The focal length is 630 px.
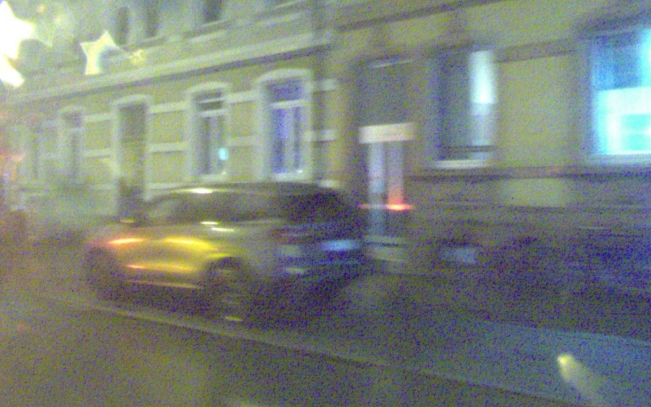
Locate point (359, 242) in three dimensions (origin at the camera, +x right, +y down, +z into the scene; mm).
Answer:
(405, 452, 7696)

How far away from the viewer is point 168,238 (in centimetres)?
811

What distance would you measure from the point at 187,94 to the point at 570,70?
885 cm

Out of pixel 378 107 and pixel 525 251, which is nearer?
pixel 525 251

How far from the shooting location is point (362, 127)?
12.3 meters

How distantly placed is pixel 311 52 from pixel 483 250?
5.19 meters

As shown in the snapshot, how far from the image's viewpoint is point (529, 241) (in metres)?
9.80

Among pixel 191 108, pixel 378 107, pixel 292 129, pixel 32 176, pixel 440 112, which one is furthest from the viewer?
pixel 32 176

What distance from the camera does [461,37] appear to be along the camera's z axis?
35.1 ft

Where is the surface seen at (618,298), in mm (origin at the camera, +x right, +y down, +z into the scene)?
(3965, 1246, 8892)

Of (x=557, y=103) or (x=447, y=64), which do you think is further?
(x=447, y=64)

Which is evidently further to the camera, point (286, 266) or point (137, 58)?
point (137, 58)

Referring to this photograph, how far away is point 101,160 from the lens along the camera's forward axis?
17.3 metres

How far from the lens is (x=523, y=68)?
10.1 meters

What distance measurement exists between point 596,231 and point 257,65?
7602mm

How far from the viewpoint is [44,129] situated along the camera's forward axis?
63.1 feet

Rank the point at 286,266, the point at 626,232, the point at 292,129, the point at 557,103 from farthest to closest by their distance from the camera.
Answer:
1. the point at 292,129
2. the point at 557,103
3. the point at 626,232
4. the point at 286,266

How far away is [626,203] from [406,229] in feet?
12.1

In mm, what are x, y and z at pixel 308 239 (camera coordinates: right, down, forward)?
(-203, 391, 7226)

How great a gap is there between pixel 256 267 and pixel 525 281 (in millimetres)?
4727

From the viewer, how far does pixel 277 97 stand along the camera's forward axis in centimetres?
1392

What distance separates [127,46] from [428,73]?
940cm

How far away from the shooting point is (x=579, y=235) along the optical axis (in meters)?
9.48
